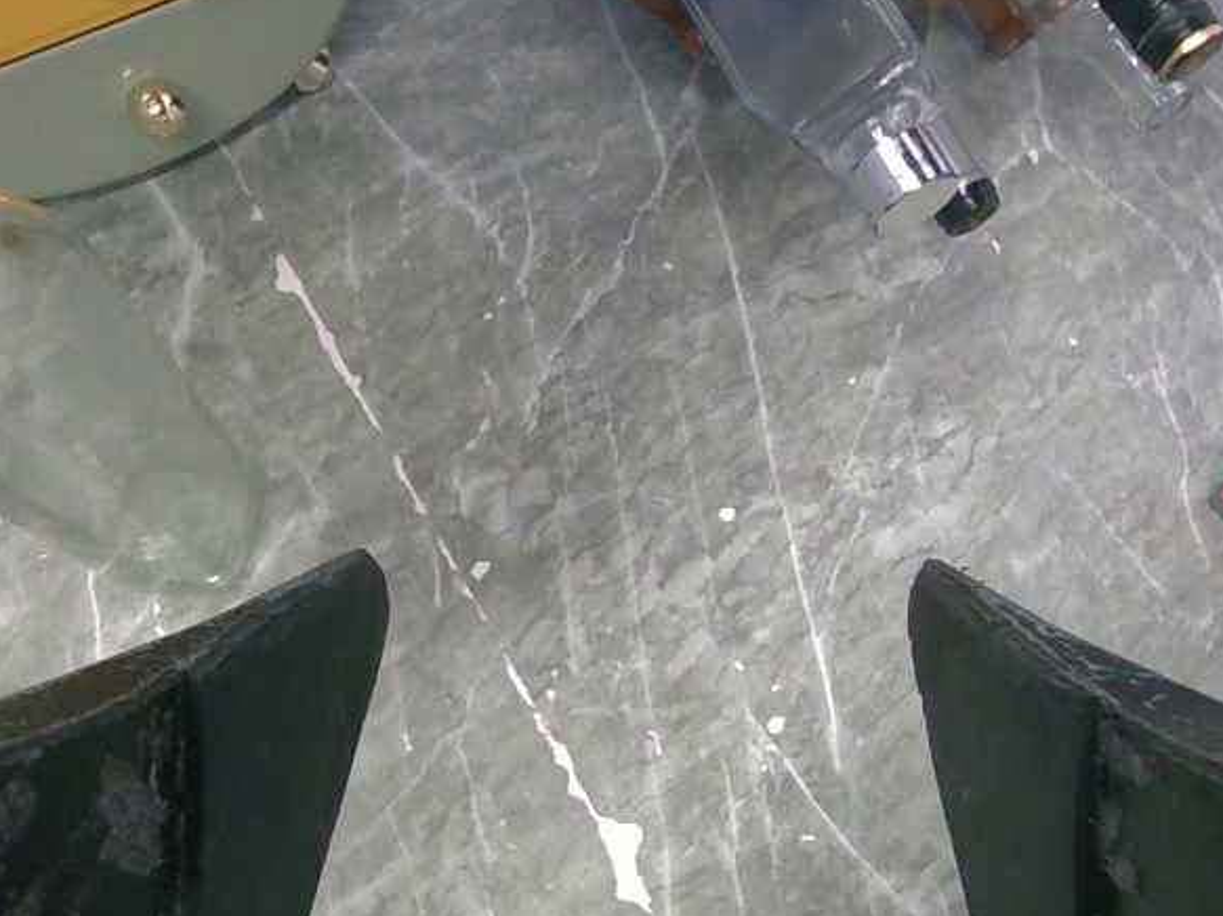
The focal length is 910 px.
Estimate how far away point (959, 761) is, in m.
0.12
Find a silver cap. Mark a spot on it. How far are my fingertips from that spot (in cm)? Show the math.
Where the fingertips would meet: at (645, 568), depth ≈ 14.9 cm
Silver cap: at (910, 173), depth ≈ 30.6 cm
Ahead = object depth - fingertip depth = 30.6 - 14.9 = 15.7 cm
Right of the fingertips ≈ 8.3 cm
Down from the fingertips ≈ -11.5 cm
Total distance = √(ahead² + right² + down²) = √(15.7² + 8.3² + (-11.5)²) = 21.2 cm
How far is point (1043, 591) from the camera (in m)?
0.43
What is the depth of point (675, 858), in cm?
36.0
